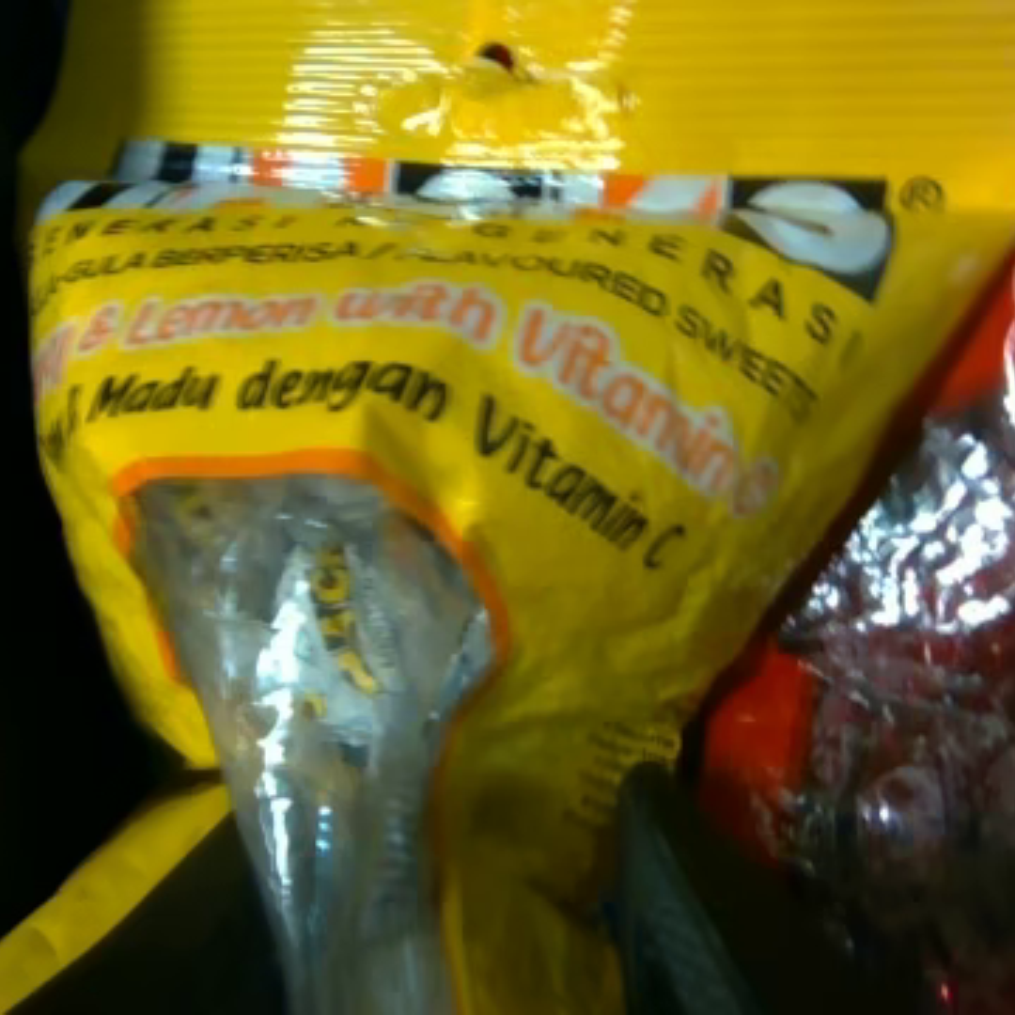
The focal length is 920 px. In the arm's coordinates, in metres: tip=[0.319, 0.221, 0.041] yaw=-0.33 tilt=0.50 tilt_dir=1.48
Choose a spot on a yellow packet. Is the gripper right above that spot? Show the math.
Yellow packet: pixel (491, 367)
Where the gripper would land: (451, 839)
Offset right in the picture ≈ 0.007 m
Offset up in the picture ≈ 0.044 m
Picture right, in the arm's axes = (cos(yaw), sin(yaw)) = (cos(-0.33), sin(-0.33)) = (0.946, -0.324)
Picture up, in the arm's axes = (-sin(yaw), cos(yaw)) = (0.324, 0.946)
Move = offset right * picture right + offset up * picture up = 0.007 * (0.946, -0.324) + 0.044 * (0.324, 0.946) = (0.021, 0.039) m
Target = tip + move = (0.319, 0.221) + (0.021, 0.039) = (0.340, 0.260) m
Length of the move = sqrt(0.021^2 + 0.039^2) = 0.044 m
Lined up (within 0.02 m)? 0.044 >= 0.02, so no
